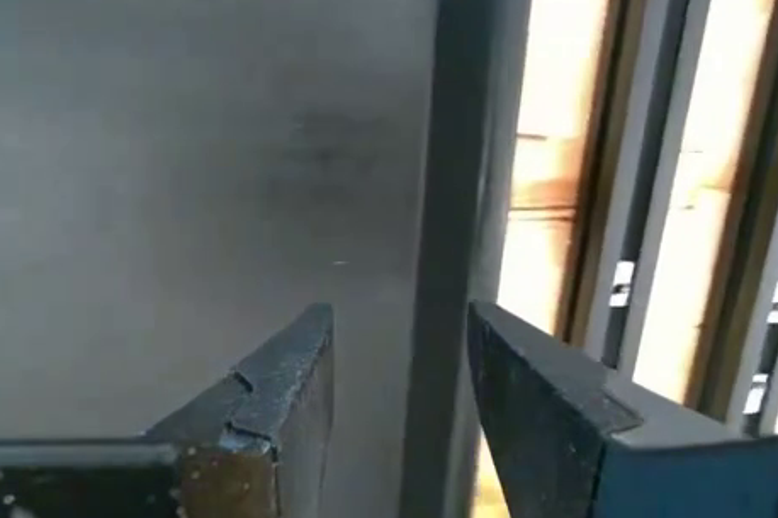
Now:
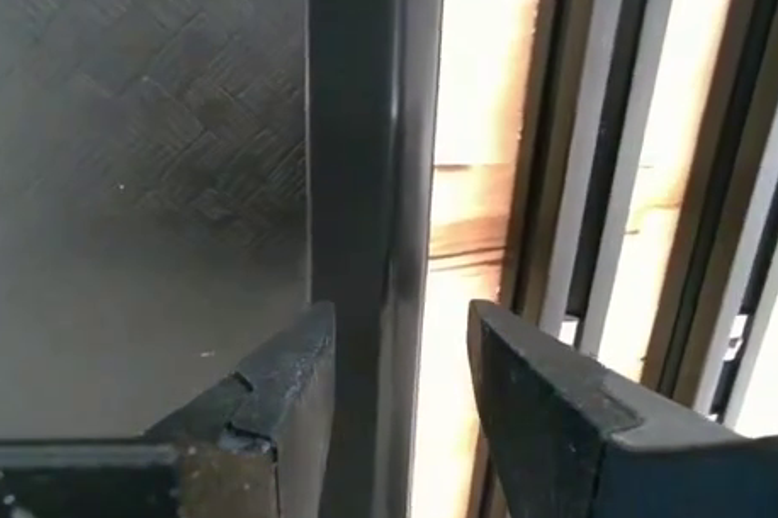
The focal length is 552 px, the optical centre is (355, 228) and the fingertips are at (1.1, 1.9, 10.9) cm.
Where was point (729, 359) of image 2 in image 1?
[775, 321]
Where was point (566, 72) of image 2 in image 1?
[626, 64]
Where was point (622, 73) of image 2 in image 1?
[668, 67]
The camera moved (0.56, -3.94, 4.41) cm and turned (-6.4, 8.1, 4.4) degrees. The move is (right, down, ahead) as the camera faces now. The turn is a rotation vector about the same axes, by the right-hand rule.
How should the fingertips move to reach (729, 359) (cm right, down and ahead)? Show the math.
Same point in image 1: (775, 321)
Lens distortion: small
Corrected for the turn = (775, 321) rotated by (6.4, -8.1, -4.4) degrees = (663, 227)
Disparity in y = 227 - 359 = -132 px
Pixels from centre = 227 - 228 = -1 px
Depth = (focal length · move down - pixels from centre · move ahead) / disparity = (552 · (-3.94) - (-1) · 4.41) / (-132) = (-2174.88 - (-4.41)) / (-132) = -2170.47 / (-132) = 16.4 cm
Right of the camera ≈ 11.3 cm
Down from the camera ≈ 3.9 cm
Offset = (right, down, depth) - fingertips = (11.3, 3.9, 16.4) - (1.1, 1.9, 10.9) = (10.2, 2.0, 5.5) cm
If I closed now, would that point be between the fingertips? no
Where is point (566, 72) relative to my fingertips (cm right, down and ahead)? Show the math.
Same point in image 1: (626, 64)
Lens distortion: small
Corrected for the turn = (626, 64) rotated by (6.4, -8.1, -4.4) degrees = (529, -12)
Disparity in y = -12 - 72 = -84 px
Pixels from centre = -12 - 228 = -240 px
Depth = (focal length · move down - pixels from centre · move ahead) / disparity = (552 · (-3.94) - (-240) · 4.41) / (-84) = (-2174.88 - (-1058.4)) / (-84) = -1116.48 / (-84) = 13.3 cm
Right of the camera = (x - centre x) · depth / focal length = (566 - 355) · 13.3 / 552 = 5.1 cm
Down from the camera = (y - centre y) · depth / focal length = (72 - 228) · 13.3 / 552 = -3.8 cm
Offset = (right, down, depth) - fingertips = (5.1, -3.8, 13.3) - (1.1, 1.9, 10.9) = (4.0, -5.7, 2.4) cm
If I closed now, would that point be between the fingertips? no
